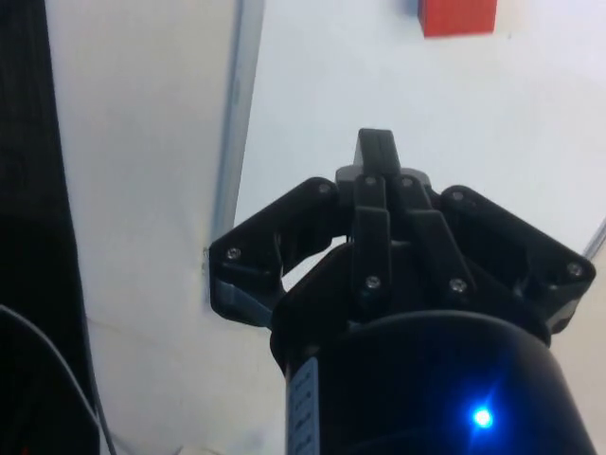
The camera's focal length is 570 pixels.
The camera is separated from pixel (326,21) by 469 mm.
The camera is separated from pixel (24,59) by 1345 mm.
The camera is separated from pixel (412,134) by 528 mm.
The camera is separated from pixel (43,188) by 1557 mm.
The camera is separated from pixel (287,167) by 555 mm.
The camera is separated from pixel (32,124) by 1445 mm.
